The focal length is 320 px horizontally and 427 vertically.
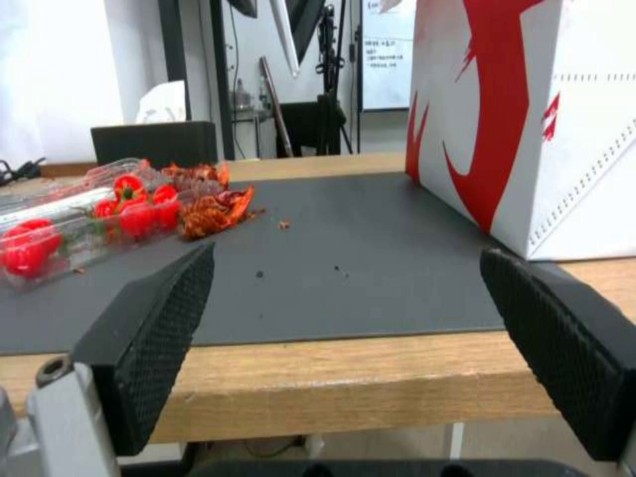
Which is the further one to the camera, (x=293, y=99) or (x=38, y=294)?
(x=293, y=99)

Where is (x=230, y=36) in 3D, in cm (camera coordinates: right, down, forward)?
(-70.9, -119.7, 249.9)

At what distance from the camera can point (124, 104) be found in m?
0.776

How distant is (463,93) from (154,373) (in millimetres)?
310

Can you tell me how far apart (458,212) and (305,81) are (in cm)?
257.1

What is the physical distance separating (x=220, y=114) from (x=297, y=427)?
1.339 m

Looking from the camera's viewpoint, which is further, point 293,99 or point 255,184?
point 293,99

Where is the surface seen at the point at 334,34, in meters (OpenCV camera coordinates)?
(0.093, -1.025, 2.125)

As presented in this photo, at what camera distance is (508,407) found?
0.538ft

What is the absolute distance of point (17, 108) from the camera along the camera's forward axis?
73.6 centimetres

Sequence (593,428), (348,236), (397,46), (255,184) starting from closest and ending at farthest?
(593,428), (348,236), (255,184), (397,46)

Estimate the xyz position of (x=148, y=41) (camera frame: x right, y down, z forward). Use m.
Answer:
(-0.477, -0.410, 0.875)

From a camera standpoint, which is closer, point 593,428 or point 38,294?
point 593,428

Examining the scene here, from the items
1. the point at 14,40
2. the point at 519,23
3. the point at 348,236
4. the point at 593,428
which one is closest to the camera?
the point at 593,428

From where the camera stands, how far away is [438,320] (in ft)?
0.645

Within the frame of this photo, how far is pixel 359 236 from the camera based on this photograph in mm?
316

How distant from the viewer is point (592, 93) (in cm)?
21.2

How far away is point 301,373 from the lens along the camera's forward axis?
169 mm

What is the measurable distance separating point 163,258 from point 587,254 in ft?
1.167

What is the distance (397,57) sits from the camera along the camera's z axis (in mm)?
2469

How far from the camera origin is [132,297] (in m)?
0.089

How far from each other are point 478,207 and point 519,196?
0.053m

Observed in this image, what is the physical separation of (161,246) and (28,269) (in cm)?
10.0
